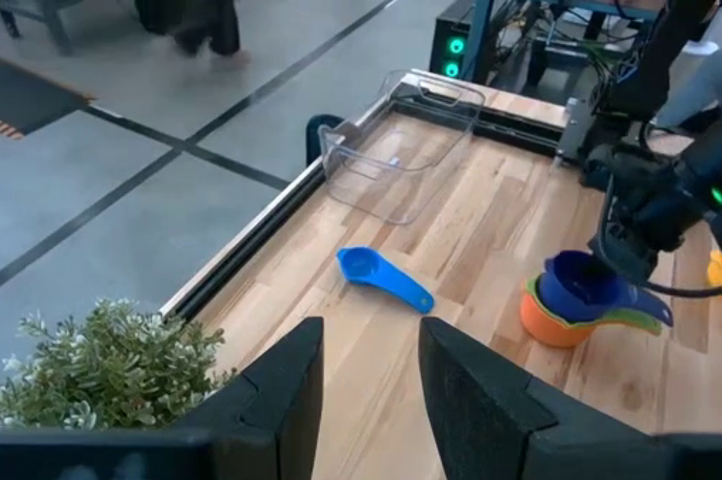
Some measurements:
Pointing the fingers straight at the potted plant calls for a shift of 0.134 meters left and 0.092 meters down.
Counting only the direction the gripper points, the potted plant is ahead of the jaw tips by 0.124 meters.
